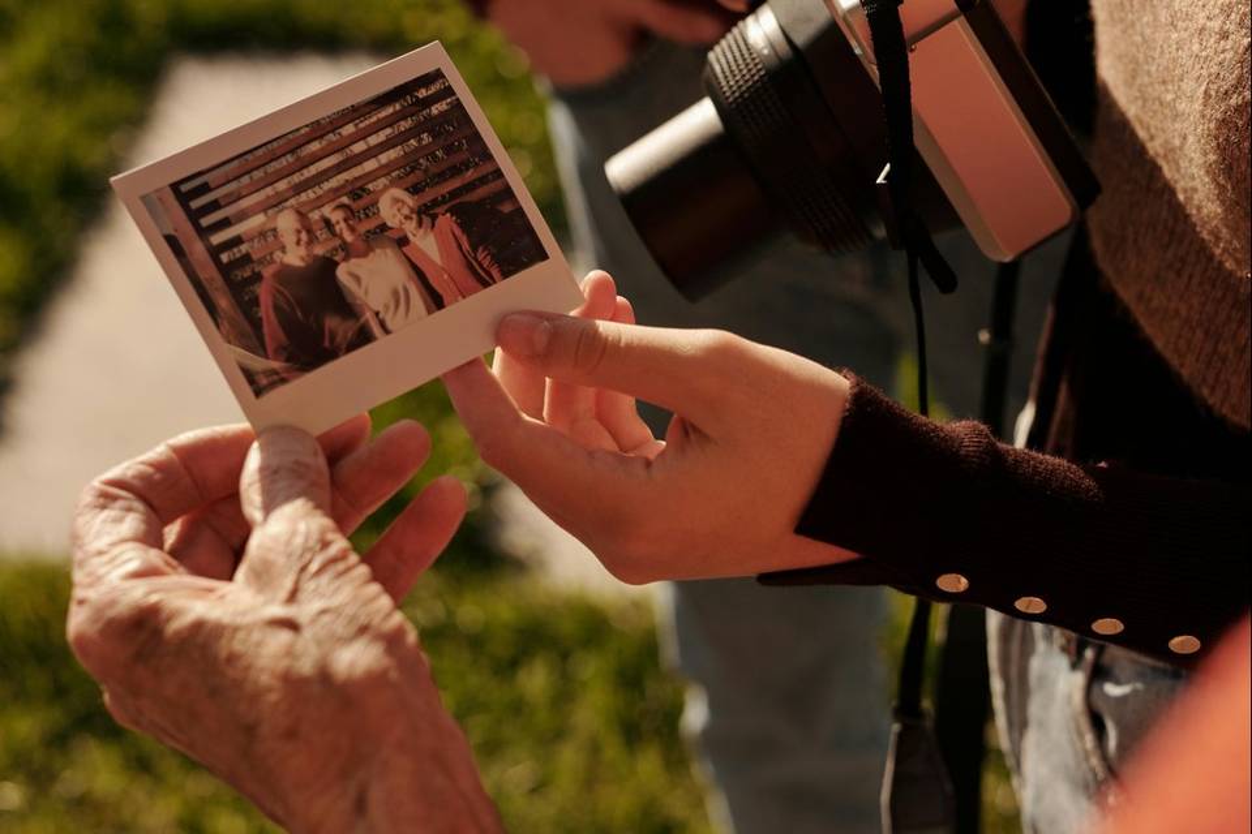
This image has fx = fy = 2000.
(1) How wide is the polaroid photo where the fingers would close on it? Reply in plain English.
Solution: The true width of the polaroid photo is 0.111 m.
